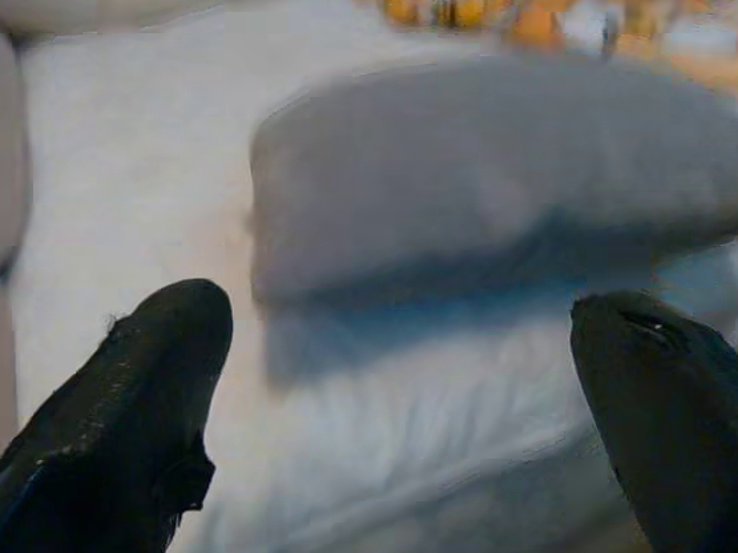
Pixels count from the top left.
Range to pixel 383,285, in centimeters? The camera is 32.2 centimeters from pixel 383,285.
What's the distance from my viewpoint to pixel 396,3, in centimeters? Pixel 396,3 sits about 97.8 centimeters away.
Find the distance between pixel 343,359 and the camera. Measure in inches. 15.6 inches or so.
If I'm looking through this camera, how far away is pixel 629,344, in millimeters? Maybe 83 millimeters.
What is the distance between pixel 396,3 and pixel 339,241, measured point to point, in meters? The distance is about 0.812 meters.
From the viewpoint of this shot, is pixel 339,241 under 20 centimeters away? No.
